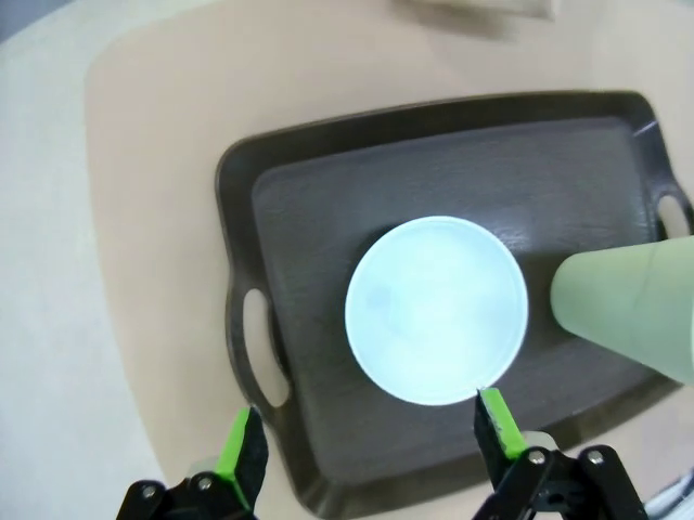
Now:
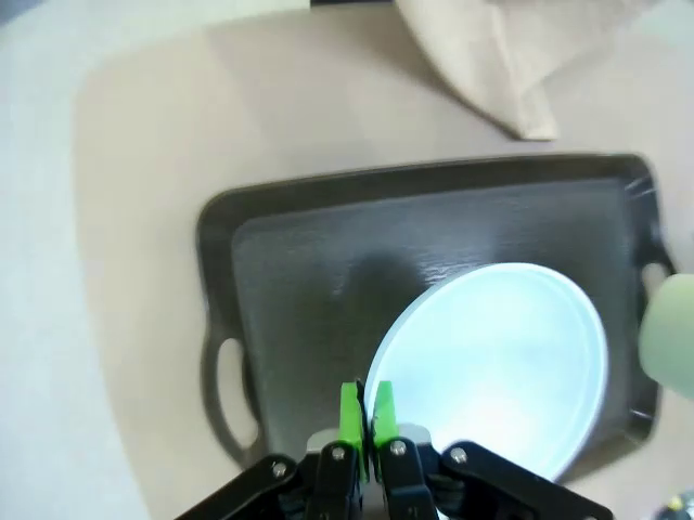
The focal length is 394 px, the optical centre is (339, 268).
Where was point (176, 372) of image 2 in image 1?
[200, 328]
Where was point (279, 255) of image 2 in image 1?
[299, 201]
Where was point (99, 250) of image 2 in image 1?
[117, 211]
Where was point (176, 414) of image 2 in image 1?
[201, 374]
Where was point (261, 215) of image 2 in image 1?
[280, 163]
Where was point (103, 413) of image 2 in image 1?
[125, 381]
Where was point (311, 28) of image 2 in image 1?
out of view
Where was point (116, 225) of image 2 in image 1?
[135, 185]
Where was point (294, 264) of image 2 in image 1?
[314, 209]
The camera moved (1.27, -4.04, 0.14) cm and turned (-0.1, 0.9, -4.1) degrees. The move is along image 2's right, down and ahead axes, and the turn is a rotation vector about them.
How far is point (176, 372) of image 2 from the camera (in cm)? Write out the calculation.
In image 1: (200, 328)
Lens distortion: too large to triangulate
Depth by eye ≈ 26.2 cm
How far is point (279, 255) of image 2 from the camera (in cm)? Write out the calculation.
In image 1: (299, 201)
Lens distortion: small
Without the rotation = (299, 201) rotated by (0.1, -0.9, 4.1) degrees = (298, 197)
Shift in y = 197 - 255 = -58 px
Pixels from centre = 197 - 268 = -71 px
Depth = (focal length × move down - pixels from centre × move ahead) / shift = (394 × (-4.04) - (-71) × 0.14) / (-58) = (-1591.76 - (-9.94)) / (-58) = -1581.82 / (-58) = 27.3 cm
